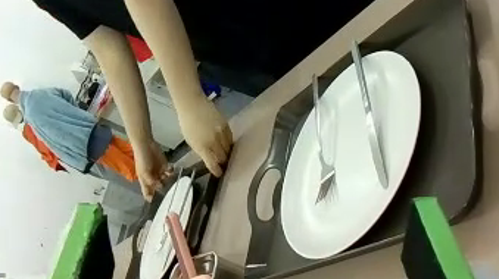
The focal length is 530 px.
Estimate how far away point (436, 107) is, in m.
0.53
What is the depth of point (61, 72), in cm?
520.7
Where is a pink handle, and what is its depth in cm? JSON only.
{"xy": [184, 248], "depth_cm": 77.4}
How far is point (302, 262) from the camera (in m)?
0.61
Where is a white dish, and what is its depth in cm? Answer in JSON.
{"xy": [321, 229], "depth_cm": 58.4}
